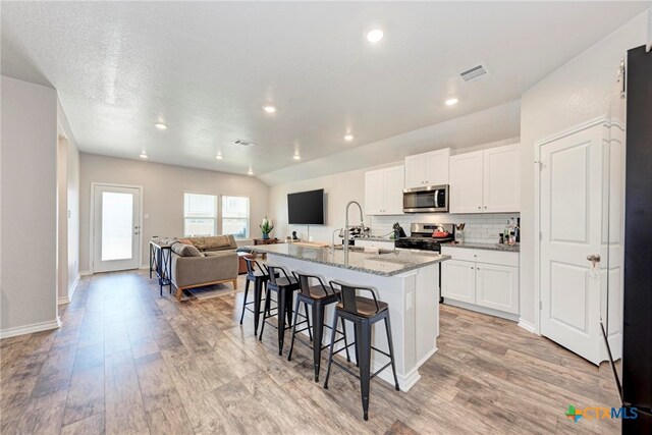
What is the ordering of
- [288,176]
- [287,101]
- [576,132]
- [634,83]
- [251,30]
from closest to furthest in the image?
[634,83], [251,30], [576,132], [287,101], [288,176]

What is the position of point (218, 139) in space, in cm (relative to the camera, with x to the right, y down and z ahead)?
(-194, -142, 462)

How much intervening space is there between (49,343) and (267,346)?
217cm

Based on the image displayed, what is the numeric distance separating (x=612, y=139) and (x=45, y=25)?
3.38 metres

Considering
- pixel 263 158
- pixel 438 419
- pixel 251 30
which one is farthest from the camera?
pixel 263 158

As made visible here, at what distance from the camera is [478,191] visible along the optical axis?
3.63 m

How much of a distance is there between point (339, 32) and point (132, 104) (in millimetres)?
2848

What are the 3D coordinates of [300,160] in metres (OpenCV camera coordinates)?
(-0.63, -1.38, 6.19)

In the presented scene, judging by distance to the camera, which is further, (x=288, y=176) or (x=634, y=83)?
(x=288, y=176)

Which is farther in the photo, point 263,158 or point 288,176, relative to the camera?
point 288,176

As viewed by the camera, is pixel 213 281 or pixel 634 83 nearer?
pixel 634 83

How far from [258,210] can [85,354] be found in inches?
254

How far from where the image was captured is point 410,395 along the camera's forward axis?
72.0 inches

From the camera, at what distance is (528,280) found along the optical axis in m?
2.88

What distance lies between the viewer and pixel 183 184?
7.09 metres

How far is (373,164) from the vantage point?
18.2ft

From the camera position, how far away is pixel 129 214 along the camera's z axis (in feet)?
20.5

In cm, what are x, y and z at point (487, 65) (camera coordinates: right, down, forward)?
(151, -142, 239)

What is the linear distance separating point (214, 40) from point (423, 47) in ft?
5.58

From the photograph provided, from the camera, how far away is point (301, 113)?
3496 mm

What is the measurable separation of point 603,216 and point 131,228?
7863mm

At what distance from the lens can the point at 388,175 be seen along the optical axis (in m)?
4.89

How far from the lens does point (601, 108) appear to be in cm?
211
